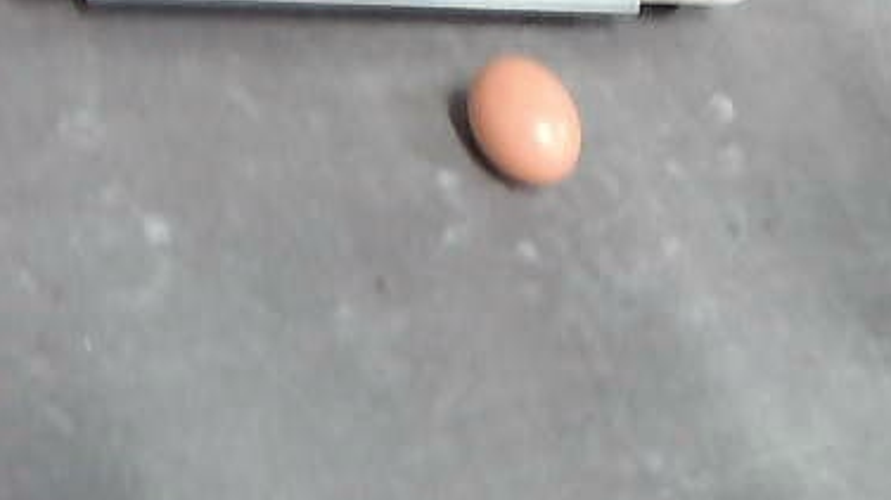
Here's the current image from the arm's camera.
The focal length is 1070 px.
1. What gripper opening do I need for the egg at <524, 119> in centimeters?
5.8
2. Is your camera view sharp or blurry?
The view is rather blurry, with little fine detail visible.
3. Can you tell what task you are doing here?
It isn't clear from this view alone, though I may be about to pick something up.
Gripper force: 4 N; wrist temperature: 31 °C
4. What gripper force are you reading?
4 N
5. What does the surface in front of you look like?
It is a mottled grey surface with some paler spots and smudges.
